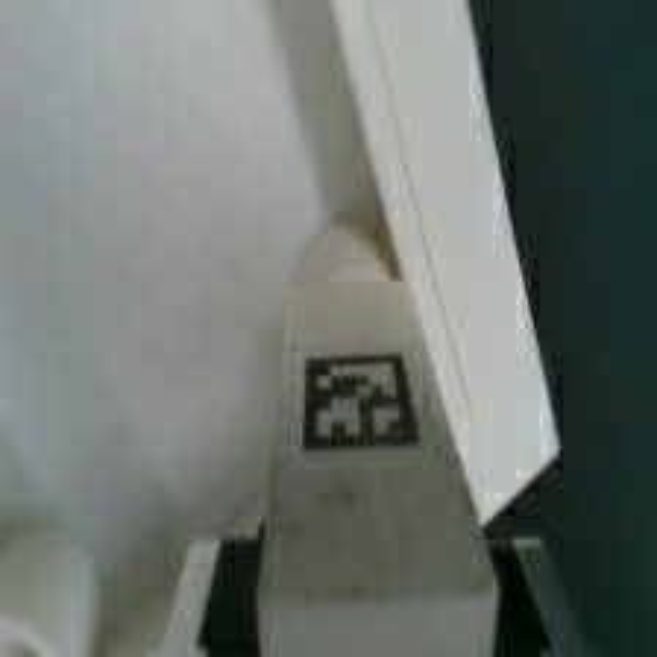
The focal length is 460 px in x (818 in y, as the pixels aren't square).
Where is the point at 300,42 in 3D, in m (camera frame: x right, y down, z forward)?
(-0.009, -0.045, 0.133)

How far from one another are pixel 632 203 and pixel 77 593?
197mm

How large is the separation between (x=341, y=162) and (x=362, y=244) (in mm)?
18

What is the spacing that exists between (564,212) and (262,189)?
98 mm

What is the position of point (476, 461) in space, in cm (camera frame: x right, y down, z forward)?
(4.2, 2.3, 13.6)

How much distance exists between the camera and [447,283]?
124 millimetres

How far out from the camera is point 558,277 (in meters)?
0.157

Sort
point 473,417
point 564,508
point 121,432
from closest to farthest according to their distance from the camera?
point 473,417 → point 121,432 → point 564,508

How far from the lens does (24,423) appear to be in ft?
0.493

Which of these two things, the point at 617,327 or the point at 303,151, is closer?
the point at 303,151

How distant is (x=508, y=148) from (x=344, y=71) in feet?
0.178

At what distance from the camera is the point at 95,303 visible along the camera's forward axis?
0.144 m

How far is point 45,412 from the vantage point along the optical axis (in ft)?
0.492

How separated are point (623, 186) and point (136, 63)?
153 millimetres

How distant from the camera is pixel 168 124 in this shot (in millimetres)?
135

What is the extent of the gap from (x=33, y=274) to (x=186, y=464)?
0.057 metres

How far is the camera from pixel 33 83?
0.426 ft

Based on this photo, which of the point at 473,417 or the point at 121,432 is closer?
the point at 473,417

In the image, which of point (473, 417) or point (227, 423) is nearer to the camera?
point (473, 417)

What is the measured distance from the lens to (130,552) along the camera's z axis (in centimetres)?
16.3

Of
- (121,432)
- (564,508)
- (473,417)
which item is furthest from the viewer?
(564,508)

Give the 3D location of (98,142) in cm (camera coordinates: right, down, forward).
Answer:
(-6.8, -3.0, 13.5)

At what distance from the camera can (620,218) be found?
155 mm
